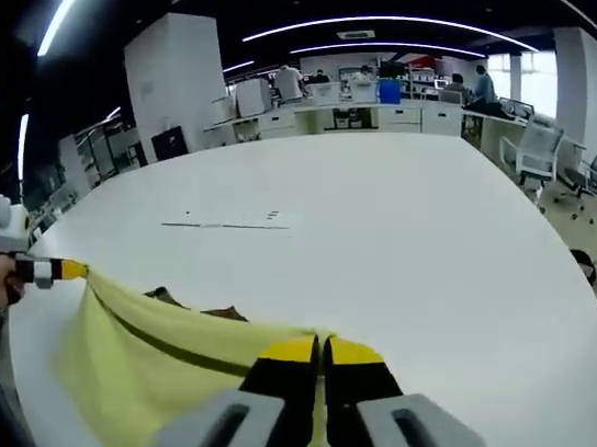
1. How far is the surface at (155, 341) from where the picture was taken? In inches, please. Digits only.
6.1
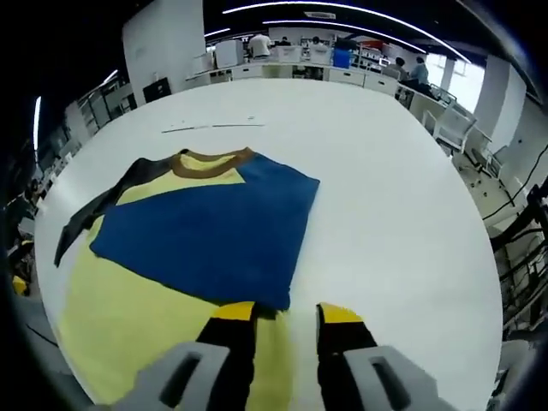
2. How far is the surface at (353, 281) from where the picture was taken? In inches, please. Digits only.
5.6
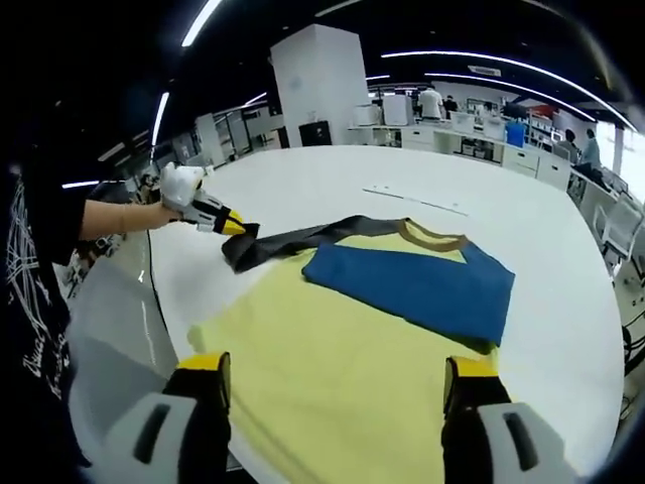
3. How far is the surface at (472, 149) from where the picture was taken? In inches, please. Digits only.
131.2
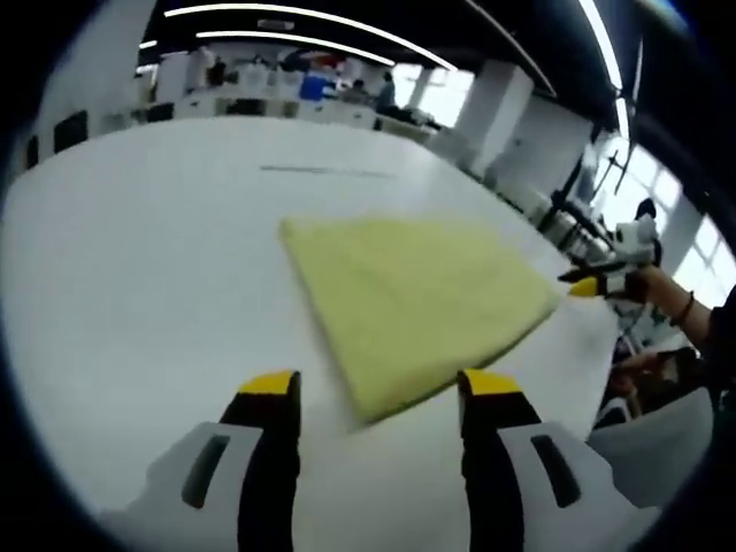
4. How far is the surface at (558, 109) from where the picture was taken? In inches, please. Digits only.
106.4
